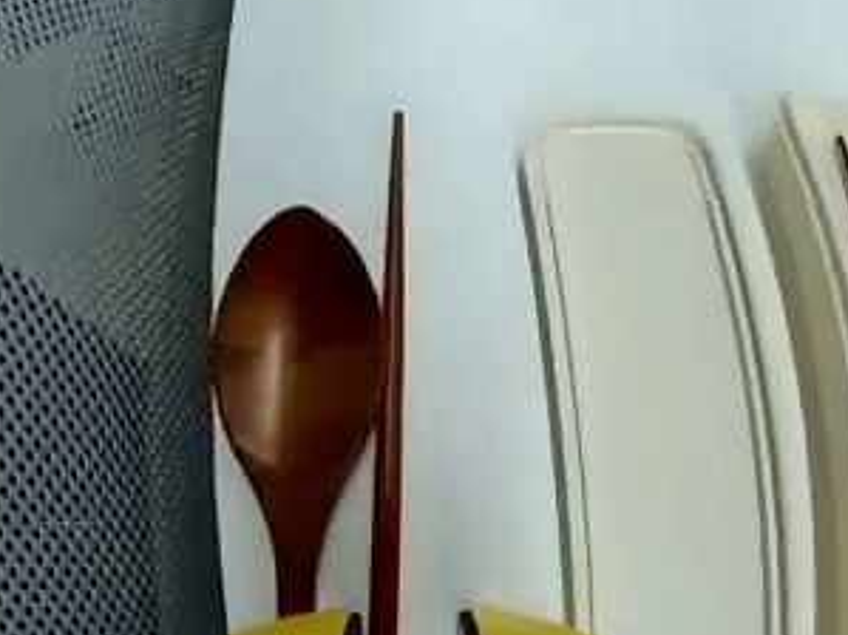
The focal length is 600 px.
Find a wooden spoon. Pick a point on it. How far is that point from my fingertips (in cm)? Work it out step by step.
Where the fingertips would meet: pixel (440, 594), depth ≈ 12.8 cm
Wooden spoon: pixel (299, 333), depth ≈ 13.1 cm
Ahead = object depth − fingertip depth = 13.1 − 12.8 = 0.3 cm
Right of the fingertips ≈ -3.1 cm
Down from the fingertips ≈ -5.9 cm
Straight-line distance = √(ahead² + right² + down²) = √(0.3² + (-3.1)² + (-5.9)²) = 6.7 cm
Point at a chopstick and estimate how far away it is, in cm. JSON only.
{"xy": [387, 460], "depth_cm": 13.5}
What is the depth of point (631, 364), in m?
0.136
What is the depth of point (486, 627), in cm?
9.9
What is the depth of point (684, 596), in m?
0.120
